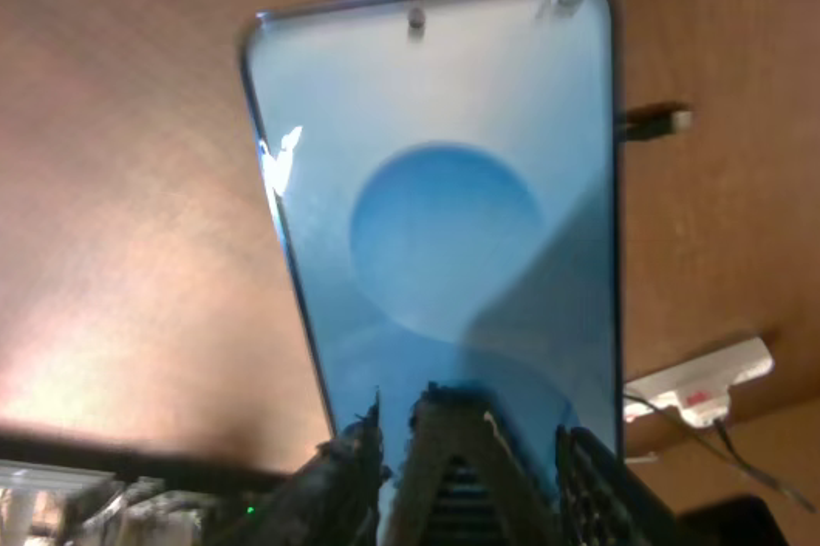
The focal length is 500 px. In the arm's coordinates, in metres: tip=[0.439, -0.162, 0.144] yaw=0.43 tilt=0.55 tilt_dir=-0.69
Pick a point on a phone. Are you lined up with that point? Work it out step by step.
Phone: pixel (432, 99)
Where the gripper would land: (439, 309)
Gap right in the picture ≈ 0.006 m
Gap up in the picture ≈ 0.036 m
Picture right, in the arm's axes = (cos(yaw), sin(yaw)) = (cos(0.43), sin(0.43)) = (0.909, 0.417)
Picture up, in the arm's axes = (-sin(yaw), cos(yaw)) = (-0.417, 0.909)
Move = gap right × picture right + gap up × picture up = 0.006 × (0.909, 0.417) + 0.036 × (-0.417, 0.909) = (-0.010, 0.035) m
New position = tip + move = (0.439, -0.162) + (-0.010, 0.035) = (0.429, -0.127) m
Distance to move = √((-0.010)² + 0.035²) = 0.036 m
Lined up (within 0.02 m)? 0.036 ≥ 0.02, so no
